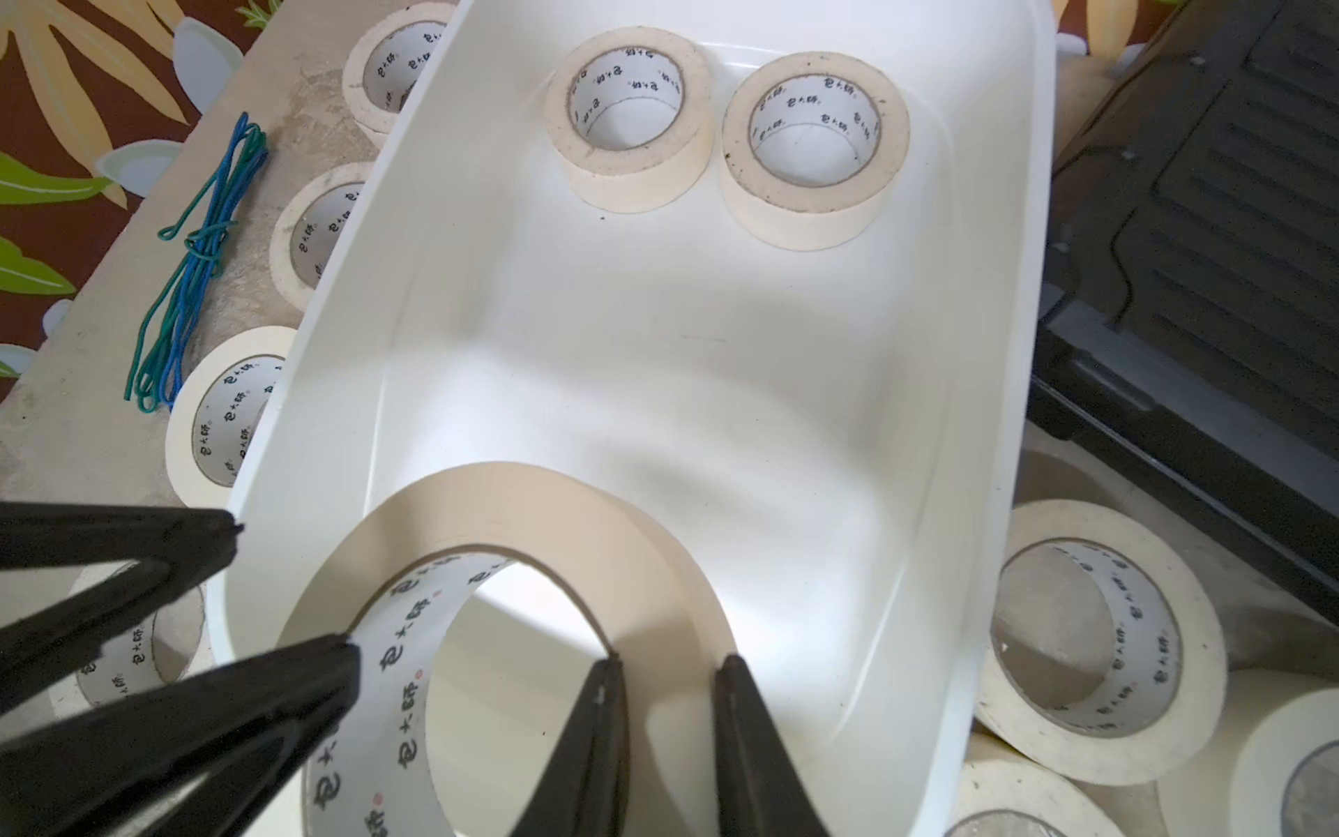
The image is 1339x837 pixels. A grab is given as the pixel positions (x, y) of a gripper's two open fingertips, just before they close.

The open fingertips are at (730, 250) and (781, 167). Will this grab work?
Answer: Yes

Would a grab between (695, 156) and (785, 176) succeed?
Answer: No

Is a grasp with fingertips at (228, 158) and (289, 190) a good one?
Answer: No

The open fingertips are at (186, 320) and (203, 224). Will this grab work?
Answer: No

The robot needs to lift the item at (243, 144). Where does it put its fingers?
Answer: [[169, 258], [235, 263]]

